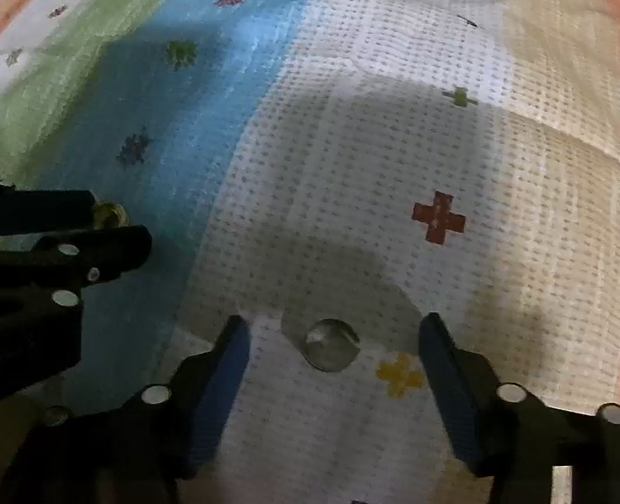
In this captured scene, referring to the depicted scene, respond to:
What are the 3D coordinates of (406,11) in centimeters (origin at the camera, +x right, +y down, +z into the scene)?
(4.8, -12.7, 15.7)

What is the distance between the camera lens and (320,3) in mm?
166

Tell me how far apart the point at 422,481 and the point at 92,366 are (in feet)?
0.45

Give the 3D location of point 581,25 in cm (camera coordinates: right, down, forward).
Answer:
(17.1, -14.5, 15.1)

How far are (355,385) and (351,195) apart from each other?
0.224 feet

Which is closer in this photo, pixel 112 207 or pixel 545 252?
pixel 545 252

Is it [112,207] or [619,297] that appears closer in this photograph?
[619,297]

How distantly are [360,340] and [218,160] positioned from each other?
0.299 ft

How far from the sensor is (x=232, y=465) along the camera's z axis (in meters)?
0.12

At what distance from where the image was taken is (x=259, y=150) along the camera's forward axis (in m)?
0.14

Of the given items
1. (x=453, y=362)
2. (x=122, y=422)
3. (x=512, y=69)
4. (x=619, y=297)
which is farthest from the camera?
(x=512, y=69)

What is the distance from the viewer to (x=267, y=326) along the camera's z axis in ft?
0.41

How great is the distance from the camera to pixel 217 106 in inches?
6.09

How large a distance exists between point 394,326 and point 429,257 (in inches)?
1.08

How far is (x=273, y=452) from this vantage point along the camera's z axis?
0.375 feet

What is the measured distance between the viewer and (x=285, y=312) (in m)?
0.13

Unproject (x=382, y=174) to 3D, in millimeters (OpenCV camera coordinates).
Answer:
(27, -29, 136)

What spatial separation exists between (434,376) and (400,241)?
0.05 metres

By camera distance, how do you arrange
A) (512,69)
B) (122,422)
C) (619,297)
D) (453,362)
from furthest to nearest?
(512,69), (619,297), (453,362), (122,422)

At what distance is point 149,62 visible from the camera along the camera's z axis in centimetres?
17.1

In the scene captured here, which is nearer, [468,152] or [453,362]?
[453,362]

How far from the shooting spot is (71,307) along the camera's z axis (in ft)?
0.22

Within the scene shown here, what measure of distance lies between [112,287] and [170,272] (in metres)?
0.03
